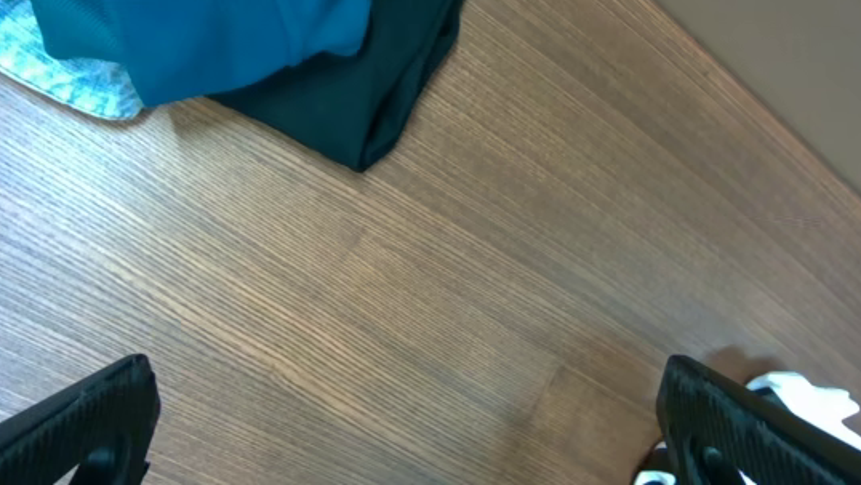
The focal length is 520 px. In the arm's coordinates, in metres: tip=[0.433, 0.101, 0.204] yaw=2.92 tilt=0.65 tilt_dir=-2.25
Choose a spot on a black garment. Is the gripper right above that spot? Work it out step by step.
Black garment: pixel (338, 101)
Going straight down, the gripper lands at: (289, 299)
Offset right in the image ~ 0.017 m
Offset up in the image ~ 0.106 m
Image right, in the arm's axes = (cos(yaw), sin(yaw)) = (cos(2.92), sin(2.92)) = (-0.976, 0.220)
Image up, in the arm's axes = (-sin(yaw), cos(yaw)) = (-0.220, -0.976)
Move = offset right * image right + offset up * image up = 0.017 * (-0.976, 0.220) + 0.106 * (-0.220, -0.976) = (-0.040, -0.100) m
Goal = tip + move = (0.433, 0.101) + (-0.040, -0.100) = (0.393, 0.001) m
Length of the move = sqrt((-0.040)**2 + (-0.100)**2) = 0.108 m
Lined up (within 0.02 m)? 0.108 >= 0.02, so no
